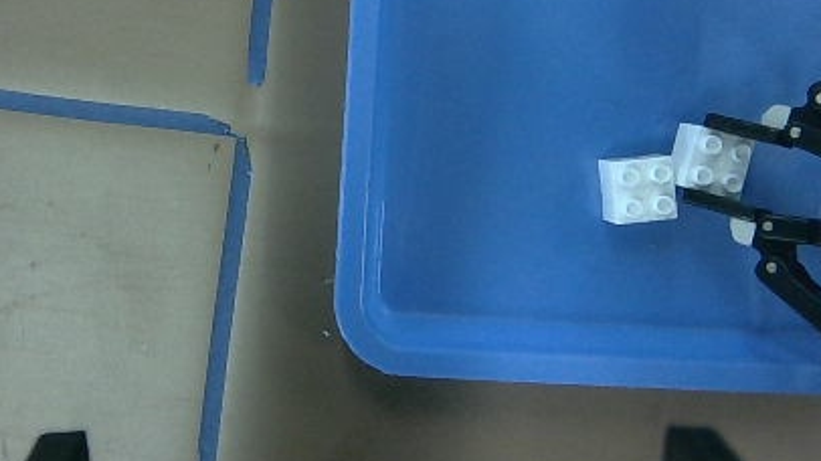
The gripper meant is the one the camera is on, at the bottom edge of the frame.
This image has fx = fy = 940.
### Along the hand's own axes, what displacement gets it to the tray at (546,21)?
11.0 cm right, 6.2 cm up, 34.1 cm forward

